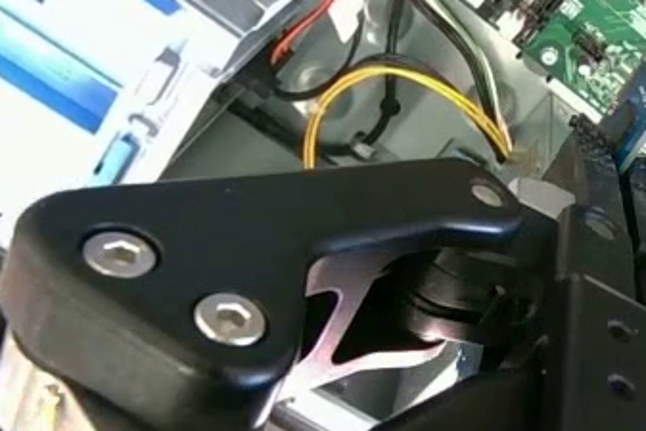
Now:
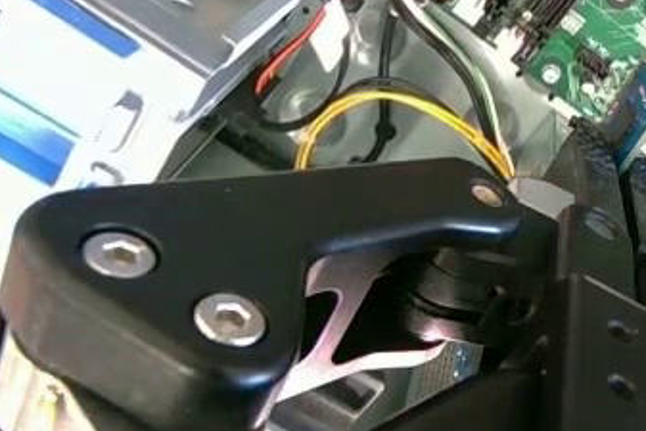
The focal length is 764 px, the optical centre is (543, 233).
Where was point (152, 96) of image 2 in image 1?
[189, 53]
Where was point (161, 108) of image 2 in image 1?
[197, 64]
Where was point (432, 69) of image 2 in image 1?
[437, 48]
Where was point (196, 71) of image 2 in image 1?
[230, 31]
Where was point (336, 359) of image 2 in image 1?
on the gripper
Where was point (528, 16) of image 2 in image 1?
[529, 0]
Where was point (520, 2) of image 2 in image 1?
out of view
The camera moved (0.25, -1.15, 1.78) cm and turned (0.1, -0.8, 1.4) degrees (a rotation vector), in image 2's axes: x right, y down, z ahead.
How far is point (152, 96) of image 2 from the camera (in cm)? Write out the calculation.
In image 1: (189, 53)
Lens distortion: small
With the camera's turn undone = (189, 53) rotated by (-0.1, 0.8, -1.4) degrees = (198, 64)
Shift in x = 198 - 152 = 46 px
Pixels from centre = 198 - 543 = -345 px
Depth = (focal length * move right - pixels from centre * move ahead) / shift = (764 * 0.25 - (-345) * 1.78) / 46 = (191 - (-614.1)) / 46 = 805.1 / 46 = 17.5 cm
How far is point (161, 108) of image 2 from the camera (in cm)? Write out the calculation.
In image 1: (197, 64)
Lens distortion: small
With the camera's turn undone = (197, 64) rotated by (-0.1, 0.8, -1.4) degrees = (206, 75)
Shift in x = 206 - 161 = 45 px
Pixels from centre = 206 - 543 = -337 px
Depth = (focal length * move right - pixels from centre * move ahead) / shift = (764 * 0.25 - (-337) * 1.78) / 45 = (191 - (-599.86)) / 45 = 790.86 / 45 = 17.6 cm
